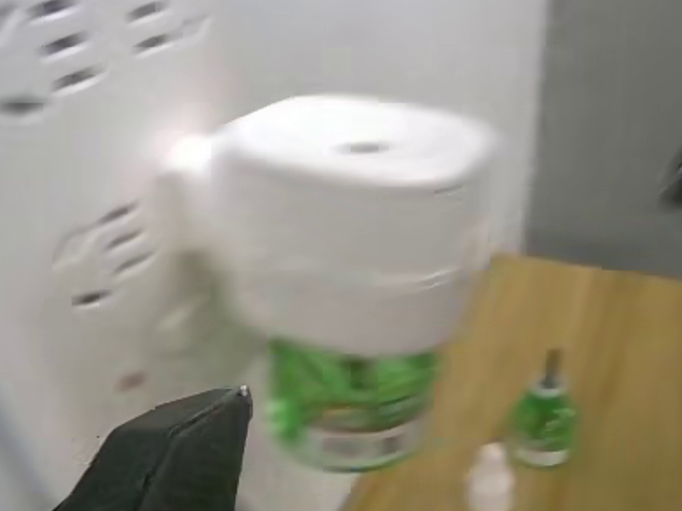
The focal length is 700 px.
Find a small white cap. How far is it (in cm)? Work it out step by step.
Position in the image: (485, 482)
Opposite edges: (464, 479), (515, 479)
Apparent size = 515 - 464 = 51 px
True size ≈ 2.8 cm
Depth = focal length · true size / apparent size = 700 · 2.8 / 51 = 38.4 cm
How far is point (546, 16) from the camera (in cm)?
70.2
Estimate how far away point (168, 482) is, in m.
0.07
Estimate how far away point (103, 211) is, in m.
0.15
